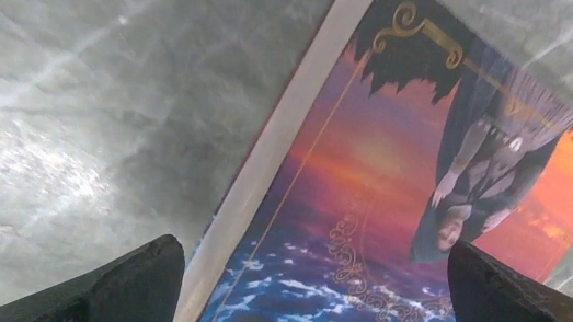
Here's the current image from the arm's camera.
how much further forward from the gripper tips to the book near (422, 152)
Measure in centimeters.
about 3.5 centimeters
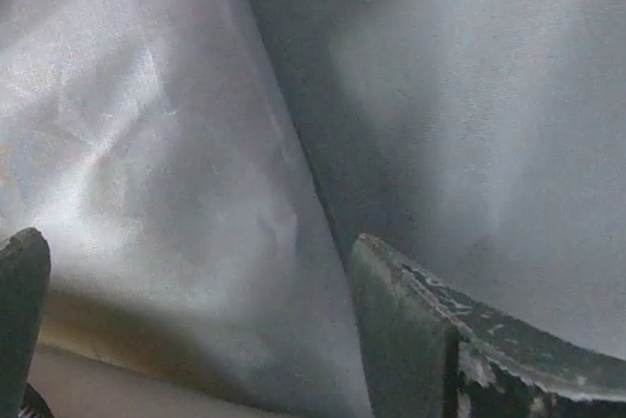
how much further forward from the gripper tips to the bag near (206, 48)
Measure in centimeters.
about 4.4 centimeters
